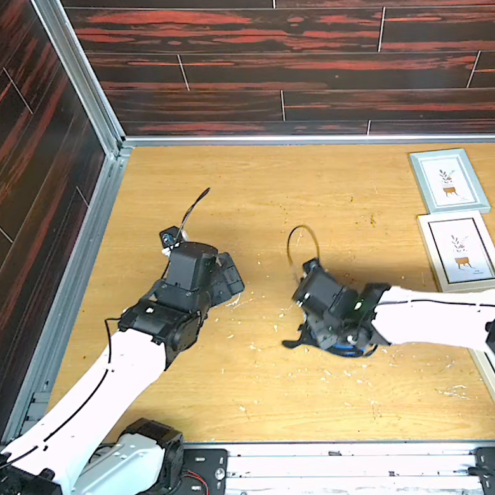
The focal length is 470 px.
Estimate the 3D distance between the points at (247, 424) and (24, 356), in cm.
46.2
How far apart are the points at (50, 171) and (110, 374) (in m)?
0.624
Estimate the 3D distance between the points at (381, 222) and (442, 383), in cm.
36.5
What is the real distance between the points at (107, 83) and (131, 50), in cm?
13.9
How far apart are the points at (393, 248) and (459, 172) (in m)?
0.276
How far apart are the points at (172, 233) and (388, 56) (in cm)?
60.6
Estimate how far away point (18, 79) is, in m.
0.876
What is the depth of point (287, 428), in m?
0.801
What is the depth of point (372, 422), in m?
0.807
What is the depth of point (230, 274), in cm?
78.1
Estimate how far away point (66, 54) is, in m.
1.019
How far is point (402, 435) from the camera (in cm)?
79.1
